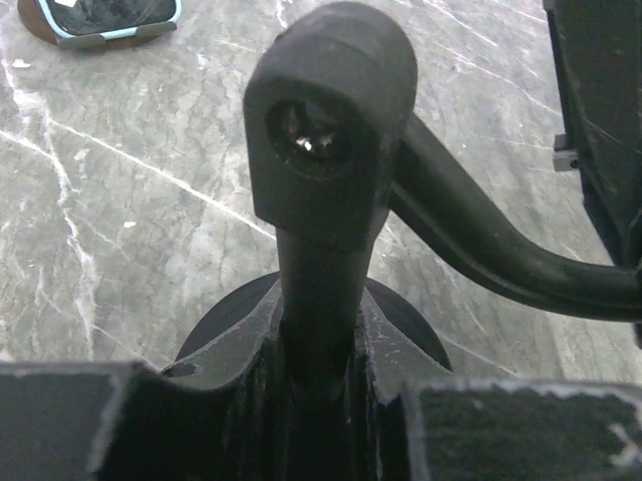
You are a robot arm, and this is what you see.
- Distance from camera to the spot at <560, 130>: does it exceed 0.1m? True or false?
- True.
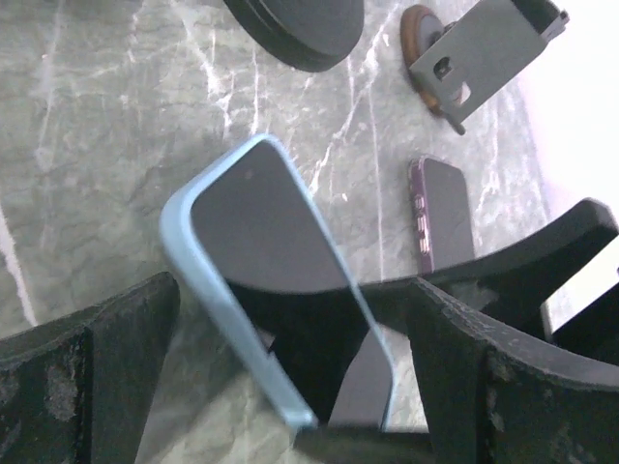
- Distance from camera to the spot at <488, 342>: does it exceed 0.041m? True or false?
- True.
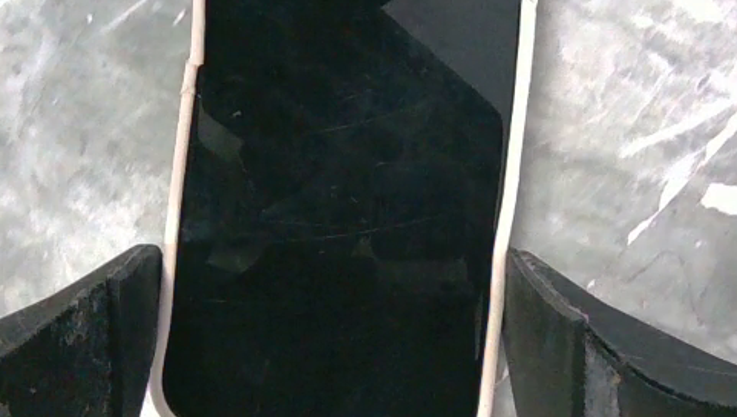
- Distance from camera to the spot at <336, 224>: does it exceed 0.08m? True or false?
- True.
